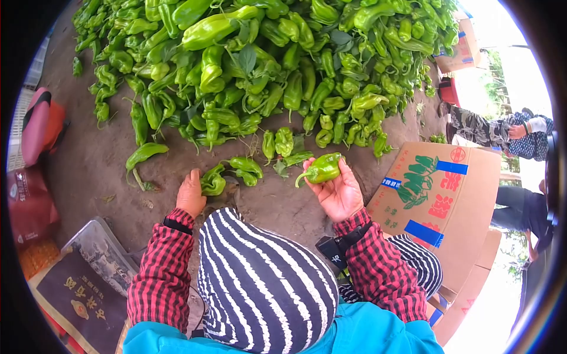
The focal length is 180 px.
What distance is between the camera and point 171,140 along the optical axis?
1.406 feet

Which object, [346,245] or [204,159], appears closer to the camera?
[346,245]

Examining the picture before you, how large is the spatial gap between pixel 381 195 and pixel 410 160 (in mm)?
206

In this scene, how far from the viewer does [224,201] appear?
45.8cm

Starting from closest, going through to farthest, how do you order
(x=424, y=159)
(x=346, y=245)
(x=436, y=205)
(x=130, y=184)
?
(x=346, y=245)
(x=130, y=184)
(x=436, y=205)
(x=424, y=159)

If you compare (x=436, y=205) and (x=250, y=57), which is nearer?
(x=250, y=57)

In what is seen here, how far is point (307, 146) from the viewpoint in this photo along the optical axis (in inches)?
22.75

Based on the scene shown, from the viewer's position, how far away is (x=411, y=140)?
766 mm

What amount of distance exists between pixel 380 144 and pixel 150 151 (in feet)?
2.50

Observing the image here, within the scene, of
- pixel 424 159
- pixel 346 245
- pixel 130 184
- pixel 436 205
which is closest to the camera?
pixel 346 245

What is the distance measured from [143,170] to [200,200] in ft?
0.69

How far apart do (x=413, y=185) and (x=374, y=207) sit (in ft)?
0.60

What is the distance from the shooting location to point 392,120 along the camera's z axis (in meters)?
0.68

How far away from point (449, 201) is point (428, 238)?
5.70 inches

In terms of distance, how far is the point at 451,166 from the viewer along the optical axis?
444 mm

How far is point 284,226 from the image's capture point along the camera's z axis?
588 mm

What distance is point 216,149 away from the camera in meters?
0.49

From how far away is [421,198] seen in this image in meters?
0.50

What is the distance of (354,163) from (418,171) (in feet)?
0.90

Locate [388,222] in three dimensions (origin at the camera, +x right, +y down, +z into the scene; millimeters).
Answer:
(376, 159, 562)

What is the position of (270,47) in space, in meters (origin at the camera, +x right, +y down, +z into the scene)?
(-0.033, -0.342, 0.384)

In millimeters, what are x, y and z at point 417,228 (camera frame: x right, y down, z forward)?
(434, 164, 451)

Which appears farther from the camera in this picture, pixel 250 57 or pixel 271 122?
pixel 271 122
